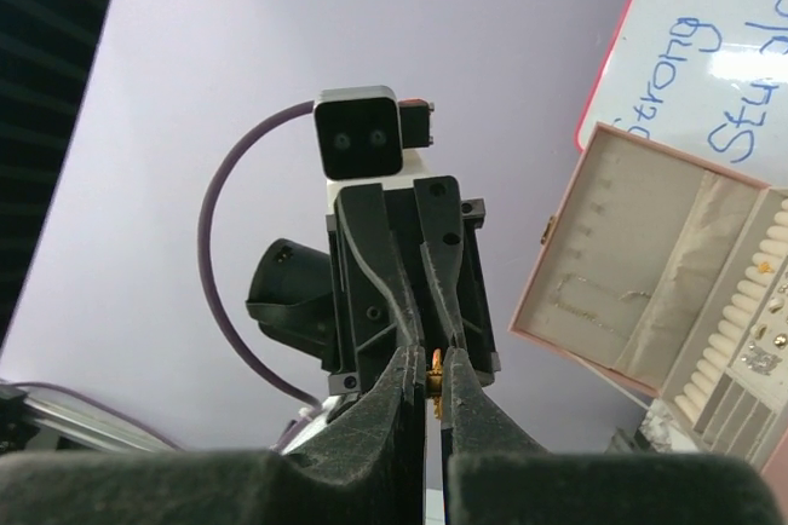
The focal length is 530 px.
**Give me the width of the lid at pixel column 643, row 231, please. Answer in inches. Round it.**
The lid at pixel column 643, row 231: about 7 in.

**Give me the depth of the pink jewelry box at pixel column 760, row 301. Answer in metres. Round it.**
Maybe 0.43 m.

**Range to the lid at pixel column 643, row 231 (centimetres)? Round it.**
Approximately 52 cm.

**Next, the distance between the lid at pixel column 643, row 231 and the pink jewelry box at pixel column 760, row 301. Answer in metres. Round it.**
My estimate is 0.13 m.

